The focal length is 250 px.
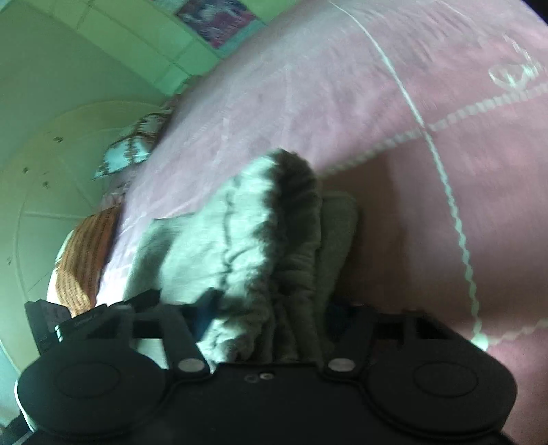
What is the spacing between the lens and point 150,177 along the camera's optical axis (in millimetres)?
722

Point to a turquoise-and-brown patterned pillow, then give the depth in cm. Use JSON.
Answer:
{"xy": [130, 150], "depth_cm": 93.6}

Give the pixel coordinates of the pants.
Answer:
[260,233]

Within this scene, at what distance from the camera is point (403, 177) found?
0.16 metres

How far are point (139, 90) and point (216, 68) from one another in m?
0.99

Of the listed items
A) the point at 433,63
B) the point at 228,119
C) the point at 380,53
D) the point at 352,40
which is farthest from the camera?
the point at 228,119

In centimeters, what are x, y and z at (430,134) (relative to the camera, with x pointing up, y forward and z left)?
(7.7, 15.6, -12.5)

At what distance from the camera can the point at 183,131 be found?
0.71 metres

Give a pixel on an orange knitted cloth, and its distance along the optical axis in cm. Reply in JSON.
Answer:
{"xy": [85, 259], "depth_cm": 66.4}

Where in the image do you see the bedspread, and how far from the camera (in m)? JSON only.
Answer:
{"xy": [376, 102], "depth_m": 0.228}

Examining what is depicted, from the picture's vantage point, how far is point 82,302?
2.017 feet

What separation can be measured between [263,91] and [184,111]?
22.83 inches

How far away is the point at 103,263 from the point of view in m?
0.70

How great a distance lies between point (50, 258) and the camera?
0.87m

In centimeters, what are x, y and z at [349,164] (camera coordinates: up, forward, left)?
(6.1, 20.9, -7.2)

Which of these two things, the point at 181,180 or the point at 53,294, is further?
the point at 53,294

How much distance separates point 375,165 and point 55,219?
53.11 inches

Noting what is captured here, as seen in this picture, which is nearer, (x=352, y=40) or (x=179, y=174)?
(x=352, y=40)

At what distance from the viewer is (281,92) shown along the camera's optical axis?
0.39 m

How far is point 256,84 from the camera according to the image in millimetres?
487

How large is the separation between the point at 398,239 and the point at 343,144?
4.94 inches
